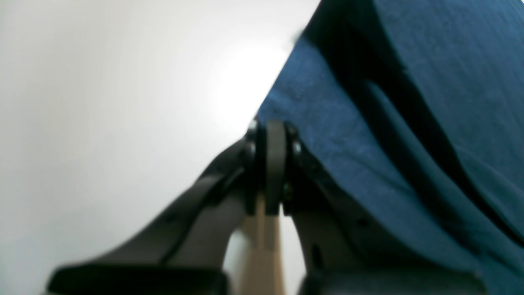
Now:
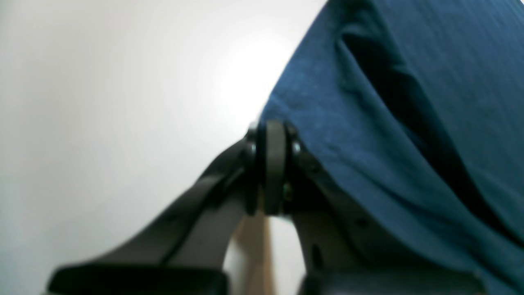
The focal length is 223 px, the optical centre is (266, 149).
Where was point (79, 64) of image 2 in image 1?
[48, 51]
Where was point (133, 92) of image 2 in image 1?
[112, 88]
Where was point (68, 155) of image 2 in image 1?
[26, 161]
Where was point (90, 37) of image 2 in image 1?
[64, 20]
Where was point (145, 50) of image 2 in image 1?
[130, 39]
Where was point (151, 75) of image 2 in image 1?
[135, 68]
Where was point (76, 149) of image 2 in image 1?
[37, 154]
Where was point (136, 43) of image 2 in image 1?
[120, 30]
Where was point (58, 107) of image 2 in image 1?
[18, 101]
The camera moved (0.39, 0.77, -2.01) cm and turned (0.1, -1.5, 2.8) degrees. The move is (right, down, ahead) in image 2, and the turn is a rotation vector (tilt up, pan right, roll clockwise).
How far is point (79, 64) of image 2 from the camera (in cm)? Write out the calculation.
Same point in image 1: (48, 51)
Lens distortion: small
Corrected for the turn = (48, 51) rotated by (-0.1, 1.5, -2.8) degrees = (55, 64)
Shift in x = 55 - 79 = -24 px
Pixels from centre = 55 - 266 = -211 px
Depth = (focal length * move right - pixels from centre * move ahead) / shift = (223 * 0.39 - (-211) * (-2.01)) / (-24) = (86.97 - 424.11) / (-24) = -337.14 / (-24) = 14.0 cm
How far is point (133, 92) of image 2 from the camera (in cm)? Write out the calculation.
Same point in image 1: (112, 88)
Lens distortion: small
Corrected for the turn = (112, 88) rotated by (-0.1, 1.5, -2.8) degrees = (118, 97)
Shift in x = 118 - 133 = -15 px
Pixels from centre = 118 - 266 = -148 px
Depth = (focal length * move right - pixels from centre * move ahead) / shift = (223 * 0.39 - (-148) * (-2.01)) / (-15) = (86.97 - 297.48) / (-15) = -210.51 / (-15) = 14.0 cm
